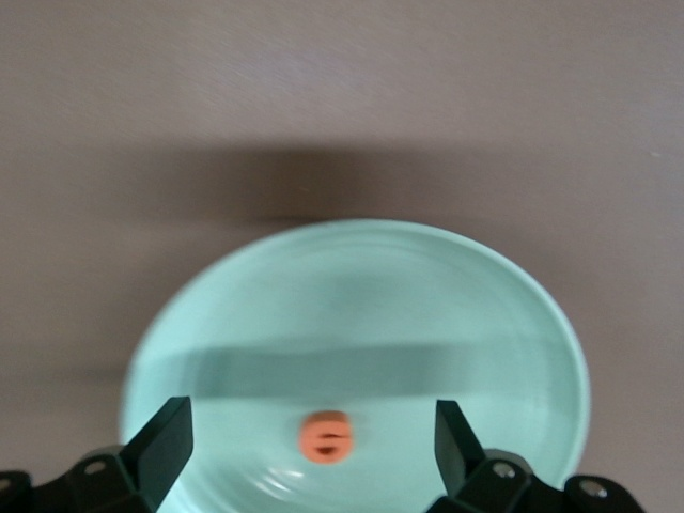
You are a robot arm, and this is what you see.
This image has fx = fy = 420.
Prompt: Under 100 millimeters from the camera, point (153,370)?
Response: No

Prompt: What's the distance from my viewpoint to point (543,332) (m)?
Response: The camera is 0.177 meters from point (543,332).

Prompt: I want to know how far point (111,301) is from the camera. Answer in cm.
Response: Point (111,301) sits about 17.9 centimeters away.

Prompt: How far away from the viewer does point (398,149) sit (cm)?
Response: Its depth is about 16.7 centimeters.

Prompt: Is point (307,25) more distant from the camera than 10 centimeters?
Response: Yes

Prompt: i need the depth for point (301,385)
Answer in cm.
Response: Depth: 19.3 centimeters.

